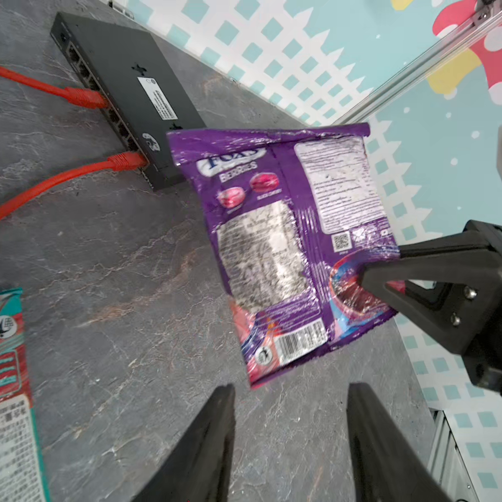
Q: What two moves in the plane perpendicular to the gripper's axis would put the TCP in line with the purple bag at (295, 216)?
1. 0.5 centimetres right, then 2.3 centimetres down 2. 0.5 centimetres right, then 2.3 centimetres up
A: 2
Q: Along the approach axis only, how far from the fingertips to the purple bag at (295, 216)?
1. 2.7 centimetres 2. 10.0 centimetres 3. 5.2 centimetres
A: 2
